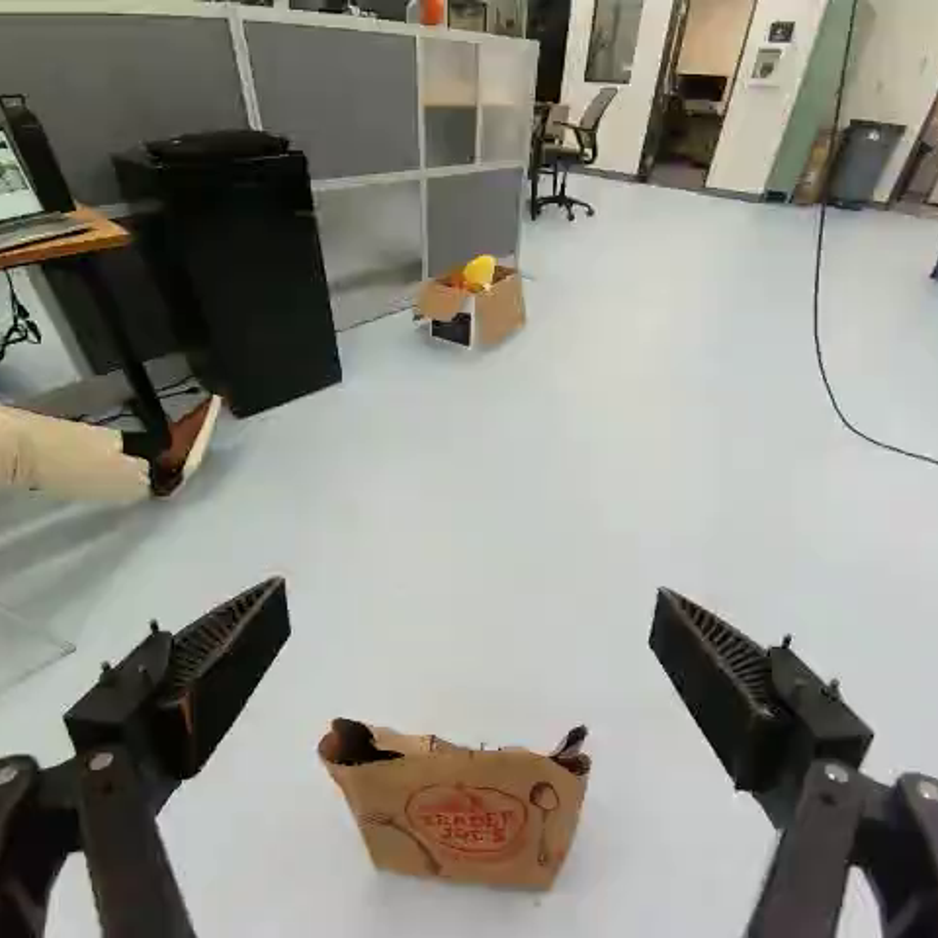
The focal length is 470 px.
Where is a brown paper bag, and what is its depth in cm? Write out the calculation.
Position in the image: (448, 811)
Endpoints: (346, 800), (579, 808)
Span in pixels = √((579 − 346)² + (808 − 800)²) = 233 px
Real span ≈ 31.7 cm
Distance from the camera = focal length × real span ÷ span in pixels = 470 × 31.7 ÷ 233 = 63.9 cm
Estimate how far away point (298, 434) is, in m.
1.685
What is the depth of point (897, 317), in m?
2.859
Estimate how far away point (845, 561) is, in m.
1.320
